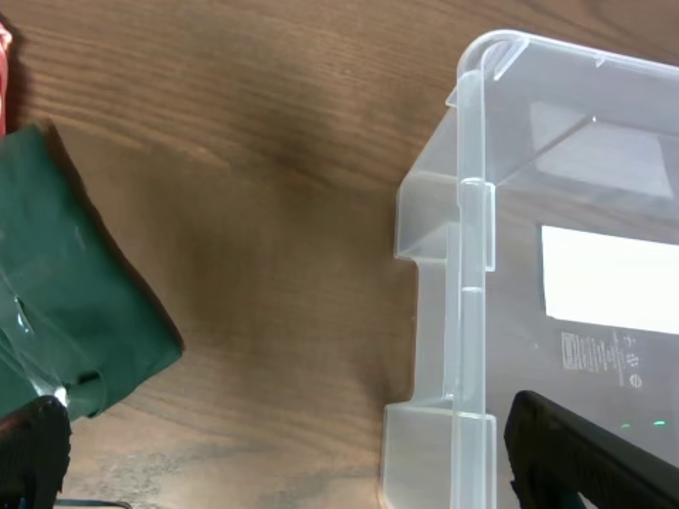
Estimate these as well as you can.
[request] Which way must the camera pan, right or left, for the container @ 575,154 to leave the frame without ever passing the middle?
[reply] Left.
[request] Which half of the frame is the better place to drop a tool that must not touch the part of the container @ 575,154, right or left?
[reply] Left.
